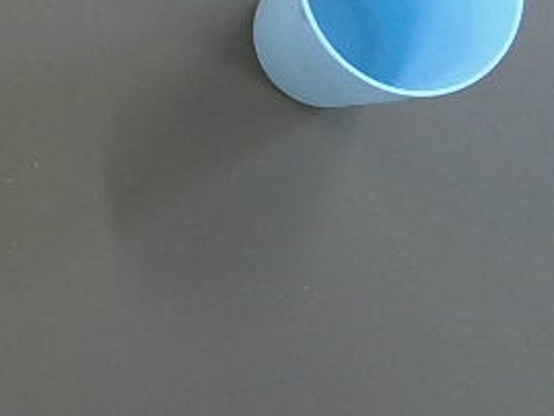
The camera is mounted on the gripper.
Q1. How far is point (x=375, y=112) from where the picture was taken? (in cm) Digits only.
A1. 38.8

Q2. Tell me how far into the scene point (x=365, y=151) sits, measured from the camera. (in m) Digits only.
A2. 0.385

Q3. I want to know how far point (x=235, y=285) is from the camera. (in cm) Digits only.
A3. 36.4

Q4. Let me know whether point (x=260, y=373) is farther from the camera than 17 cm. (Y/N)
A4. Y

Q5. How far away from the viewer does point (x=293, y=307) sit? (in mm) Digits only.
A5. 370

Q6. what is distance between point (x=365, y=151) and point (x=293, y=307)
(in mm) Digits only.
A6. 68

